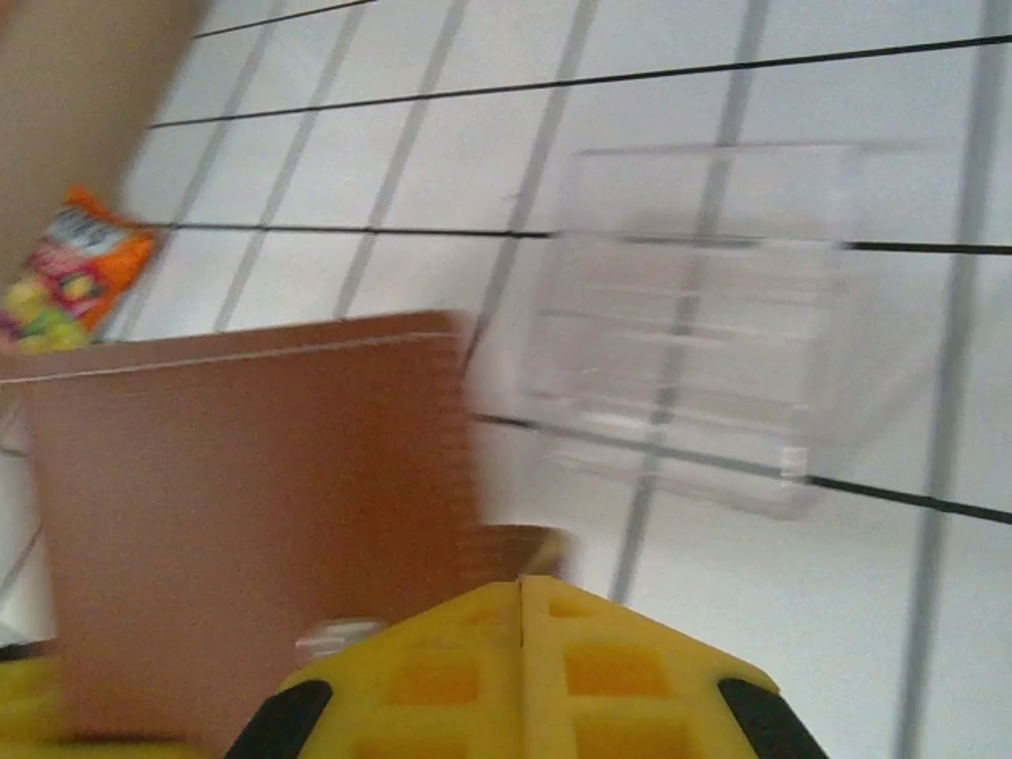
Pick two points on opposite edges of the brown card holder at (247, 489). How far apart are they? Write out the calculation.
True span ≈ 6.7 cm
Opposite edges: (50, 566), (477, 498)
Span in pixels = √((477 − 50)² + (566 − 498)²) = 432 px
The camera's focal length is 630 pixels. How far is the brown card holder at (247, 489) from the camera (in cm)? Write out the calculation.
Distance = focal length × true span / span in pixels = 630 × 6.7 / 432 = 9.8 cm
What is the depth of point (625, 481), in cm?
26.1
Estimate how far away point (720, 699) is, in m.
0.059
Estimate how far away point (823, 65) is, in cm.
28.9
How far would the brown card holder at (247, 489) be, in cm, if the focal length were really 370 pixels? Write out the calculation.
Distance = focal length × true span / span in pixels = 370 × 6.7 / 432 = 5.7 cm
